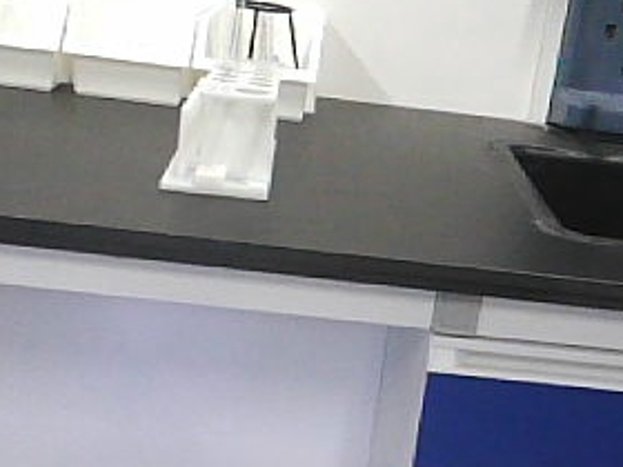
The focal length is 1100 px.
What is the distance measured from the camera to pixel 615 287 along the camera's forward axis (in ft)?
2.91

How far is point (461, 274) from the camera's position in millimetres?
888

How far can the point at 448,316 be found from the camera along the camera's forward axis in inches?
35.79

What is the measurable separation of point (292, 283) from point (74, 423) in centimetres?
52.9

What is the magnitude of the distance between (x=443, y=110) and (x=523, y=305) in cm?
72.4

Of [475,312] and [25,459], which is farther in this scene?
[25,459]

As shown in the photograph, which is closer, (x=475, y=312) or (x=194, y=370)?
(x=475, y=312)

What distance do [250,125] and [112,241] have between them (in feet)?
0.64

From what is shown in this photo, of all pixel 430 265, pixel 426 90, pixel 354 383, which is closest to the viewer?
pixel 430 265

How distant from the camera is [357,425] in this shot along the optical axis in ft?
4.28

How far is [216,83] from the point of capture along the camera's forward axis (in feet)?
3.35

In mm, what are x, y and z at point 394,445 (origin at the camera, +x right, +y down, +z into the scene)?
(82, 208, 1066)

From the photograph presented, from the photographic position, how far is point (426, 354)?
0.94 m

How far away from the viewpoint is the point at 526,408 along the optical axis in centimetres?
93.5

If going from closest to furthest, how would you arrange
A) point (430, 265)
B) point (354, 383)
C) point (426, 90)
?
point (430, 265) → point (354, 383) → point (426, 90)

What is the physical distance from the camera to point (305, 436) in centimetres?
130.8

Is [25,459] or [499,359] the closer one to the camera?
[499,359]

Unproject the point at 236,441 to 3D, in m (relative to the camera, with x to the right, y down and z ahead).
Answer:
(-0.089, 0.249, 1.313)

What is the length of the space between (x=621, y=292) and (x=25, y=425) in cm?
75.3

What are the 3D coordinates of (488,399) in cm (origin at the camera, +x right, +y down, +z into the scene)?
(15.1, 14.2, 93.2)

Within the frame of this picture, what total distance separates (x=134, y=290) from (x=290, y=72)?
0.53 m

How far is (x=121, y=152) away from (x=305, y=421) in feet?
1.30

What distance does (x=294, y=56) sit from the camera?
4.878 feet
